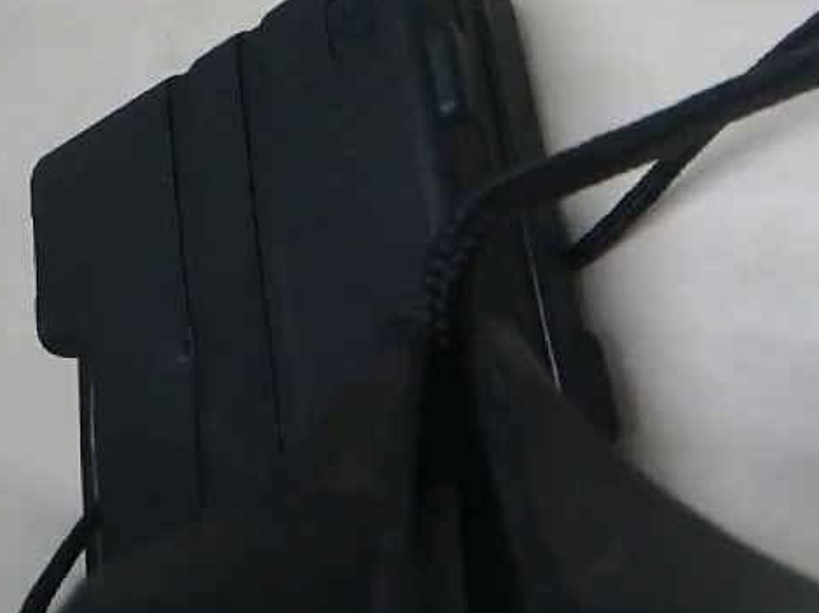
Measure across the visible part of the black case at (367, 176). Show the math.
Actual size ≈ 18.8 cm
Opposite edges: (79, 364), (527, 72)
Size in pixels = √((527 - 79)² + (364 - 72)²) = 535 px
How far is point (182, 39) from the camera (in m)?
0.407
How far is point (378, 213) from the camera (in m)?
0.228
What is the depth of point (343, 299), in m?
0.231
